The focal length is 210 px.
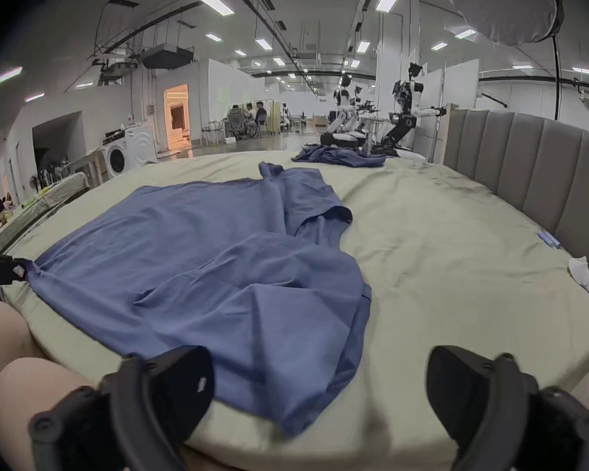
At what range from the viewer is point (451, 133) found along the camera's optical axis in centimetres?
84.7

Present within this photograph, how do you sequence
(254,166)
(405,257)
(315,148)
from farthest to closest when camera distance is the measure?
(315,148), (254,166), (405,257)

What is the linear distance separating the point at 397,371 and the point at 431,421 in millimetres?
50

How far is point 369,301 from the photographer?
0.640 feet

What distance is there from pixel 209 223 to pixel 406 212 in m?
0.360

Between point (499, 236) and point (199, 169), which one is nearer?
point (499, 236)

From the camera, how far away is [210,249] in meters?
0.273

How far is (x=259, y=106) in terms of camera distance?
6578 millimetres

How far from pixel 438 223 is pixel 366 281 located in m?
0.237

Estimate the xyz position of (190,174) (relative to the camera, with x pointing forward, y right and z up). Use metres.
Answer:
(0.695, -0.373, 0.221)

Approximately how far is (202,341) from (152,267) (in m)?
0.134

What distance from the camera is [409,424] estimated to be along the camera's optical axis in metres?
0.089

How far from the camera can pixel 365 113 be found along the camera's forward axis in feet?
11.455

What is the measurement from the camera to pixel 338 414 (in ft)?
0.345

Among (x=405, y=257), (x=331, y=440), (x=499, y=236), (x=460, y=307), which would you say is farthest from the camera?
(x=499, y=236)

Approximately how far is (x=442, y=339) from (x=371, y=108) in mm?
4682

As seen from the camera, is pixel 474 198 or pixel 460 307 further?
pixel 474 198

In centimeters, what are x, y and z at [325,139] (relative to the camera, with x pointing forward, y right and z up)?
(391.4, 56.2, 190.8)

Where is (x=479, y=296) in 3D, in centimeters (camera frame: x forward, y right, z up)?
(17.9, 21.7, -6.9)

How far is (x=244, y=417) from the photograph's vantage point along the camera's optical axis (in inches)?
4.23

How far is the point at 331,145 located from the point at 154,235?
4.097 m

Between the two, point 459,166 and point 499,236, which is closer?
point 499,236

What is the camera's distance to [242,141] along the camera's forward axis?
20.118 ft
